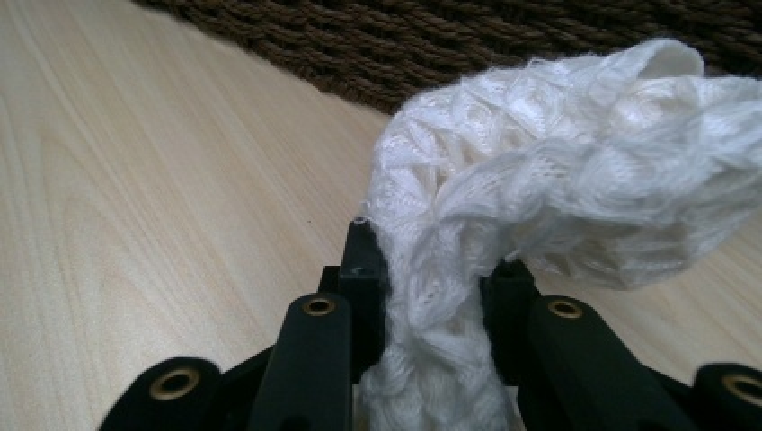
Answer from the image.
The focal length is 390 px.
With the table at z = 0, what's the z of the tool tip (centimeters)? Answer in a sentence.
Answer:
The tool tip's height over the table is 4.7 cm.
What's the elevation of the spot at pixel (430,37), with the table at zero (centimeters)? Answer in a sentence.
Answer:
Measured up from the table, the spot at pixel (430,37) is at 4.8 cm.
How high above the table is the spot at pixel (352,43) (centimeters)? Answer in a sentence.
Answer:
Measured up from the table, the spot at pixel (352,43) is at 3.3 cm.
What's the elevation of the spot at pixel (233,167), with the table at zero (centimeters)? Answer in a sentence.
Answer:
The spot at pixel (233,167) is 0.0 cm above the table.
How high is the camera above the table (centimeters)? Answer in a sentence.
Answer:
The lens's height over the table is 14.5 cm.
